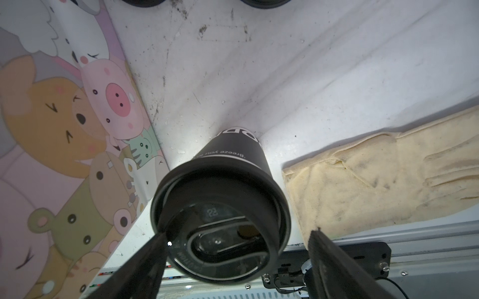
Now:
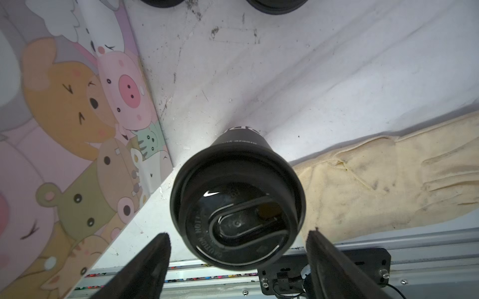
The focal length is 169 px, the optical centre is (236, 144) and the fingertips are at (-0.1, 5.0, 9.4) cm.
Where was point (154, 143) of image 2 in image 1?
[147, 149]
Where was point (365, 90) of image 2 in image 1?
[364, 86]
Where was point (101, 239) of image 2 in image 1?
[99, 254]
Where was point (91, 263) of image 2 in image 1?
[90, 279]
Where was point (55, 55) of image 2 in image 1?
[34, 74]
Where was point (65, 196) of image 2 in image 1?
[58, 219]
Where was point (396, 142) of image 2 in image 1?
[397, 138]
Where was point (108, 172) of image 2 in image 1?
[102, 186]
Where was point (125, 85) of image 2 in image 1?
[113, 94]
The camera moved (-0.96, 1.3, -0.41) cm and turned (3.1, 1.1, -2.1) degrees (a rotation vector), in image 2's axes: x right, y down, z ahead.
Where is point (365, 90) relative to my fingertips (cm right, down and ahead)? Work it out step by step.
Match in image 1: (364, 86)
Lens distortion: small
With the camera's turn undone = (364, 86) rotated by (-3.1, -1.1, 2.1) degrees = (359, 101)
Disparity in y = 101 − 90 = 11 px
Pixels from centre = 101 − 144 = -43 px
Depth = (focal length × move down − pixels from centre × move ahead) / disparity = (169 × 1.3 − (-43) × (-0.41)) / 11 = (219.7 − 17.63) / 11 = 202.07 / 11 = 18.4 cm
Right of the camera ≈ 14.1 cm
Down from the camera ≈ -5.6 cm
Offset = (right, down, depth) − fingertips = (14.1, -5.6, 18.4) − (-0.1, 5.0, 9.4) = (14.2, -10.6, 9.0) cm
If I closed now, would that point be between the fingertips? no
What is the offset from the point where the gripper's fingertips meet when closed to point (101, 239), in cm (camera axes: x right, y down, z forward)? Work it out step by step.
Match in image 1: (99, 254)
Lens distortion: small
With the camera's turn undone = (99, 254) rotated by (-3.1, -1.1, 2.1) degrees = (84, 264)
Disparity in y = 264 − 239 = 25 px
Pixels from centre = 264 − 144 = 120 px
Depth = (focal length × move down − pixels from centre × move ahead) / disparity = (169 × 1.3 − 120 × (-0.41)) / 25 = (219.7 − (-49.2)) / 25 = 268.9 / 25 = 10.8 cm
Right of the camera ≈ -8.7 cm
Down from the camera ≈ 5.7 cm
Offset = (right, down, depth) − fingertips = (-8.7, 5.7, 10.8) − (-0.1, 5.0, 9.4) = (-8.6, 0.7, 1.4) cm
If I closed now, would that point be between the fingertips? no
